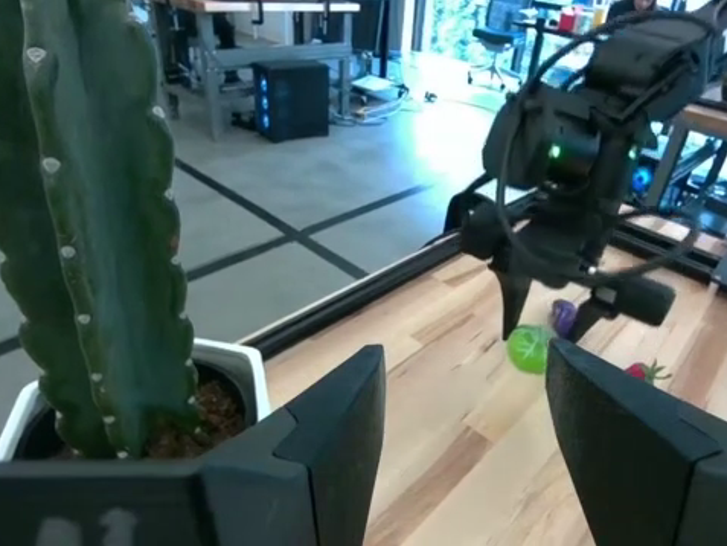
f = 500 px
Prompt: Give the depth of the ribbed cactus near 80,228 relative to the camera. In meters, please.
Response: Around 0.189 m.

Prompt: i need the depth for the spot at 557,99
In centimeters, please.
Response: The spot at 557,99 sits about 34.2 cm away.

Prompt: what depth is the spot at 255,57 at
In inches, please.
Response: 138.8 in, roughly.

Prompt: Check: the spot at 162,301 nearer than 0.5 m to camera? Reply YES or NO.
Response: YES

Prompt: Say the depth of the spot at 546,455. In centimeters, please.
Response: 43.4 cm, roughly.

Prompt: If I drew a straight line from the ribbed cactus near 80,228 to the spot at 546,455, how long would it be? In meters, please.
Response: The distance is about 0.407 m.

